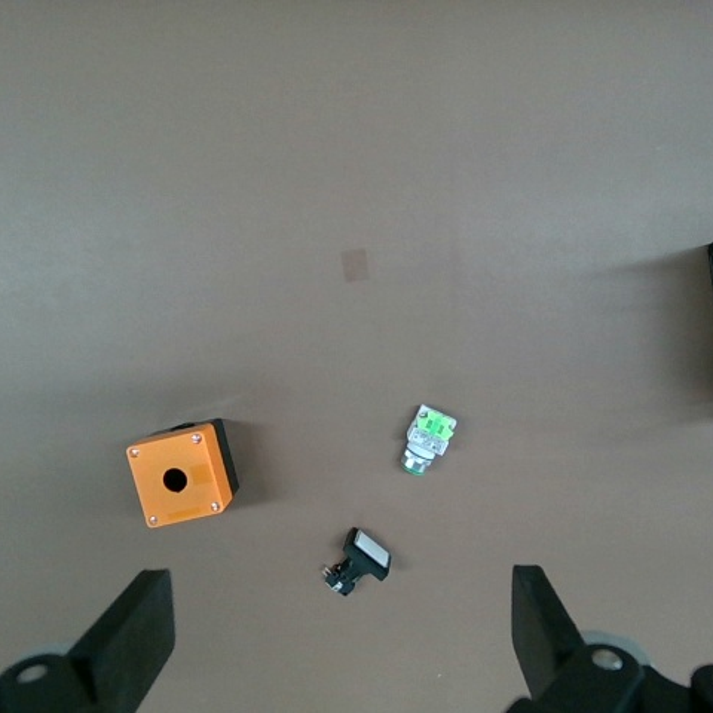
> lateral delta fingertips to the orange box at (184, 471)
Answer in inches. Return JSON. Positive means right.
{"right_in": -6.5}
